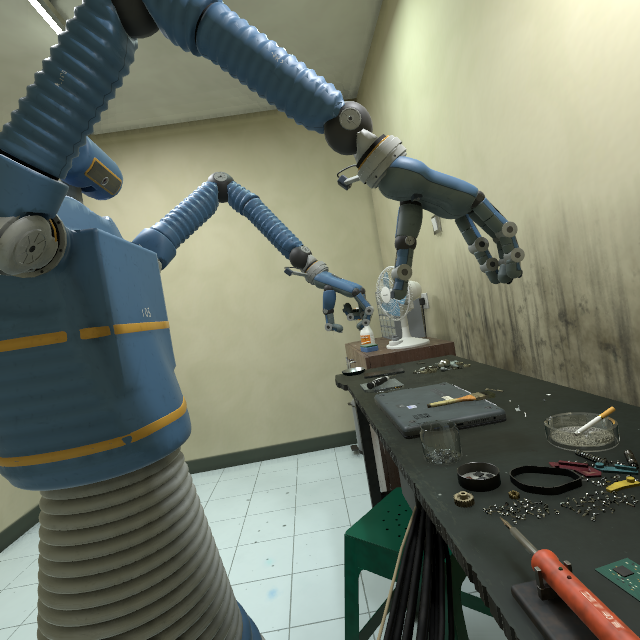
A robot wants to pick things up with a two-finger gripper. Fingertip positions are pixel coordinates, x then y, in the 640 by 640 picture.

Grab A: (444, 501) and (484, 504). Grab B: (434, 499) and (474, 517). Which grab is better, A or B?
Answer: A

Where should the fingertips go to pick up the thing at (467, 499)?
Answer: [[442, 499], [487, 504]]

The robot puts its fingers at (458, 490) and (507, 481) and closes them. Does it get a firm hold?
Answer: Yes

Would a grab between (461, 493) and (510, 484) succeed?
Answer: No

